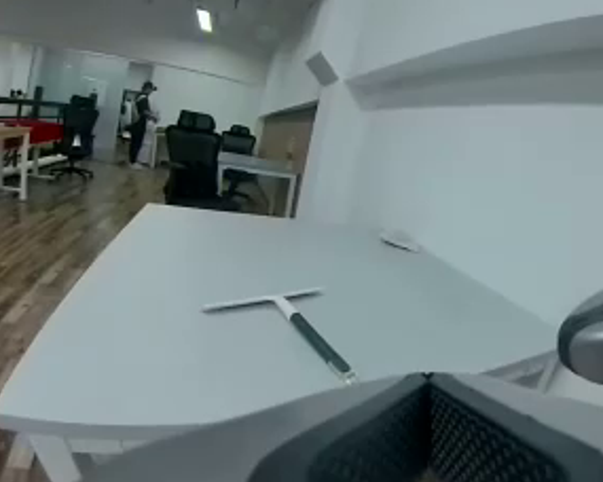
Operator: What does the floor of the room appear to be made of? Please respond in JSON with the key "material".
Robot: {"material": "wood or wood-effect planks"}
Operator: What's the camera depth reading for the squeegee at (288,316)?
Robot: Roughly 55.8 cm from the viewpoint.
Operator: From the camera's point of view, is the surface at (364,149) more than 110 cm away?
Robot: yes
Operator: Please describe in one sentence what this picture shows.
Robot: The picture shows a squeegee with a dark grip lying on a white table in an office, with black office chairs, desks and a standing person in the background.
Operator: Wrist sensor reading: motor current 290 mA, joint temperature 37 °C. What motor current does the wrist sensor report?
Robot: The reported motor current is 290 mA.
Operator: Is it the surface at (204,26) or the surface at (568,22) that's farther from the camera?
Robot: The surface at (204,26).
